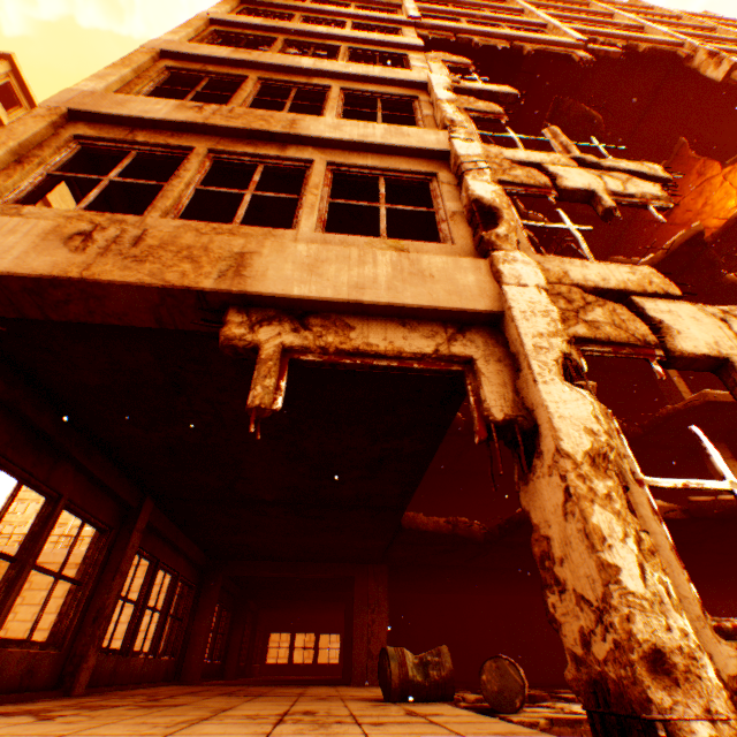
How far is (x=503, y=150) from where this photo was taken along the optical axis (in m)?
5.20

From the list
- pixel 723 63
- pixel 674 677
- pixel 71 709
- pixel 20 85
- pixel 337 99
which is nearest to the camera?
pixel 674 677

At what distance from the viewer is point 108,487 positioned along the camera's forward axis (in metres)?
5.54

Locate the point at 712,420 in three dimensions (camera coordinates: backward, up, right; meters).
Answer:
(-10.27, -1.46, 9.58)

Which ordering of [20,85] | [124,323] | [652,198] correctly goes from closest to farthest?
[124,323]
[652,198]
[20,85]

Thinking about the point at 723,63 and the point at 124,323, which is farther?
the point at 723,63

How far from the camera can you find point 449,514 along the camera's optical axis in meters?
16.4

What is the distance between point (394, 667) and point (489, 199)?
17.7 ft

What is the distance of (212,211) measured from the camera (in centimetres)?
558

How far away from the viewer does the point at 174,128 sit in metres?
4.49

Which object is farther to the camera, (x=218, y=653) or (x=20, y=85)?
(x=20, y=85)

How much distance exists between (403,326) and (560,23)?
1700cm

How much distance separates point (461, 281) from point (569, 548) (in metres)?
1.97

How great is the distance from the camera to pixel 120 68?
17.9 ft

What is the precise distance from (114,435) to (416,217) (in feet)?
17.2

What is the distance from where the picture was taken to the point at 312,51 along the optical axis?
8000 millimetres

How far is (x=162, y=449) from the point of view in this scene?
16.9 ft

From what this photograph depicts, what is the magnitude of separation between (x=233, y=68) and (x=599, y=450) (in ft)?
26.2

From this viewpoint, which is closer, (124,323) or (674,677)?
(674,677)

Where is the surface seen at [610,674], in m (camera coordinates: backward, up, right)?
(-1.54, -1.28, 1.01)

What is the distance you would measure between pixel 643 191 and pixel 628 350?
10.7 feet

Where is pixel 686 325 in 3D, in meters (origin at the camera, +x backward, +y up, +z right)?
(-3.12, 0.37, 2.70)

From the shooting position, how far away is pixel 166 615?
26.4 feet
